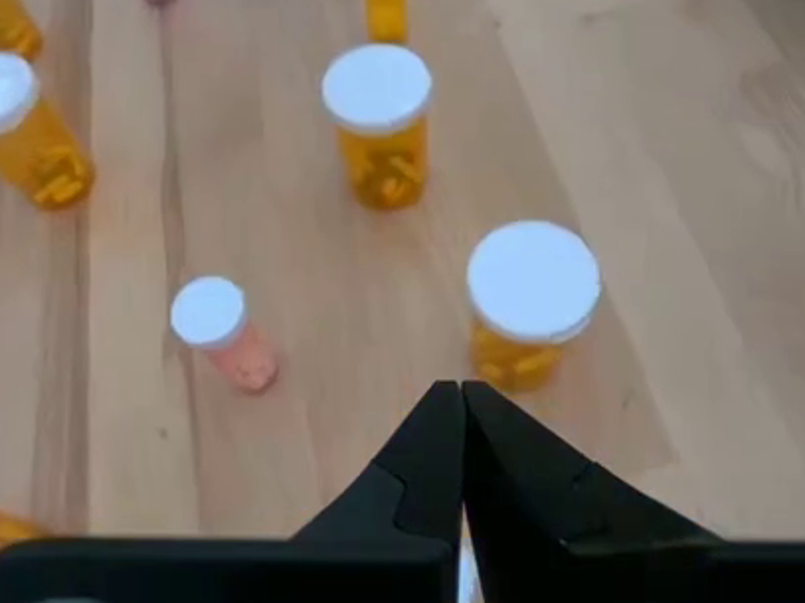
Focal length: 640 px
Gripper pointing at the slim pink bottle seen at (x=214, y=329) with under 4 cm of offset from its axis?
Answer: nope
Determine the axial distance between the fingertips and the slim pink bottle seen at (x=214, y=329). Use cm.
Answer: around 10.9 cm
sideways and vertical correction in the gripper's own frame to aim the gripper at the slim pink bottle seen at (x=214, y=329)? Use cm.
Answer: left by 7.4 cm, then down by 3.4 cm
